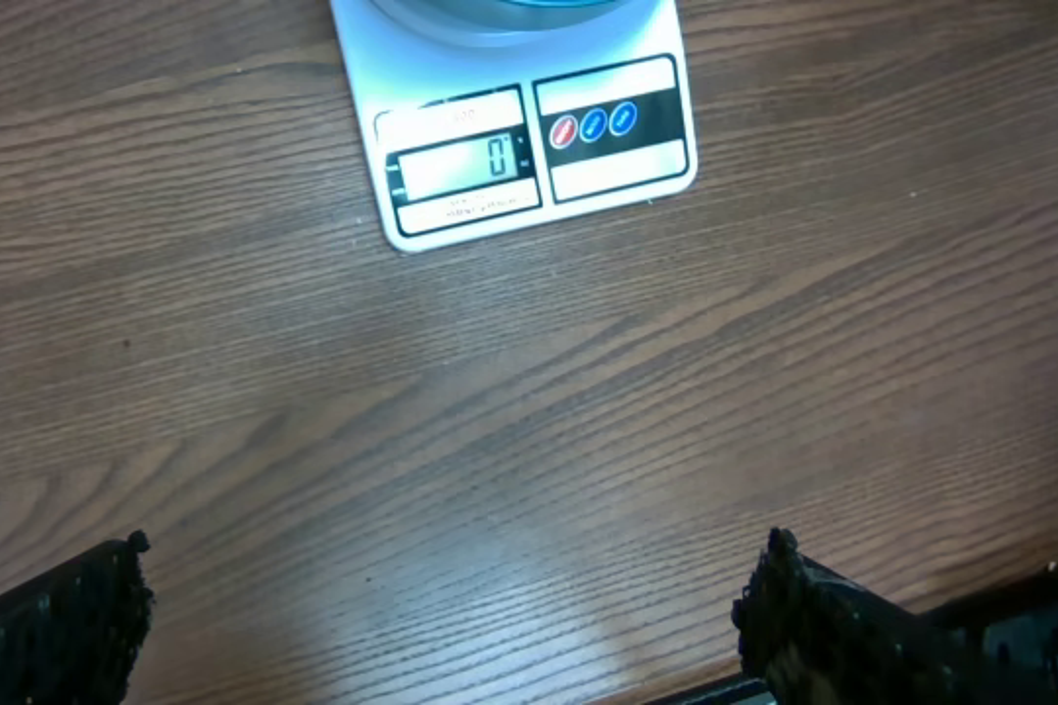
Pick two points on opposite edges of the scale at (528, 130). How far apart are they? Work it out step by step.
Actual size ≈ 15.1 cm
Opposite edges: (361, 129), (682, 56)
Size in the image = √((682 − 361)² + (129 − 56)²) = 329 px
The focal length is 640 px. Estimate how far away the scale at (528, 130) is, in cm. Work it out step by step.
Depth = focal length × actual size / size in the image = 640 × 15.1 / 329 = 29.4 cm
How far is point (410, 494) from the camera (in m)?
0.32
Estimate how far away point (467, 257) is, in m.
0.31
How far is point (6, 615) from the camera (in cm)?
6.9
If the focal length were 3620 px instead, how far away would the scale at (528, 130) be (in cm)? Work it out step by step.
Depth = focal length × actual size / size in the image = 3620 × 15.1 / 329 = 166.1 cm
